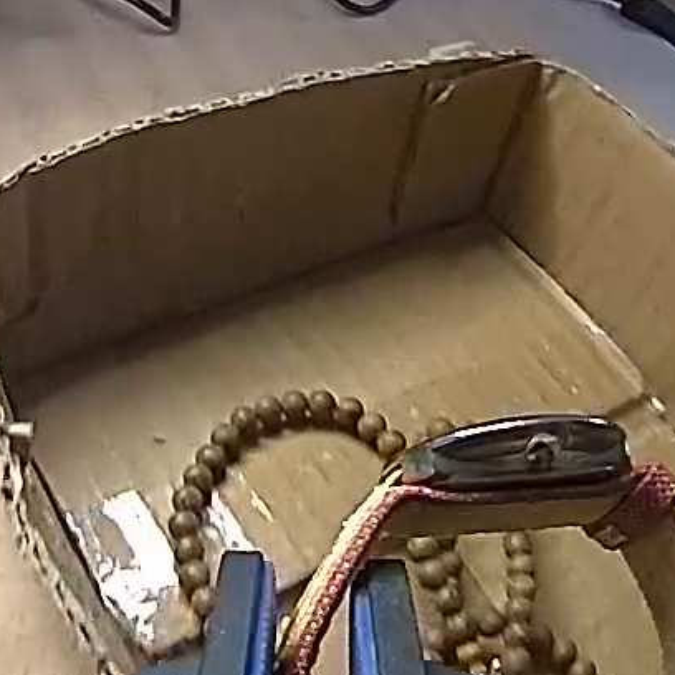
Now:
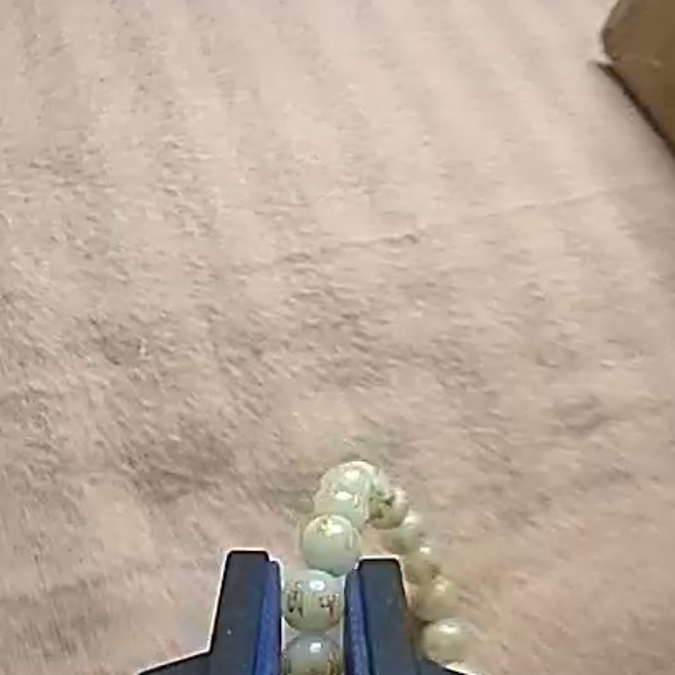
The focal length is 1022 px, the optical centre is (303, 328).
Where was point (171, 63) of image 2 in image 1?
out of view
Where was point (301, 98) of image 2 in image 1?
out of view
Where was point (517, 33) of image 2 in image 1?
out of view
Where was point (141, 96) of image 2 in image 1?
out of view
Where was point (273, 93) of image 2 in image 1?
out of view
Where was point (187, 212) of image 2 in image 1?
out of view
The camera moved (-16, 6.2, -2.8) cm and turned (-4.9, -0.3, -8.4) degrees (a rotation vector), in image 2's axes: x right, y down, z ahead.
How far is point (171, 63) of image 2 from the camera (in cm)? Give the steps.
Same point in image 1: out of view, so can't triangulate
Depth by eye: about 23.1 cm
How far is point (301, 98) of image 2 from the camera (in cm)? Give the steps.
Same point in image 1: out of view, so can't triangulate
Depth by eye: about 23.5 cm
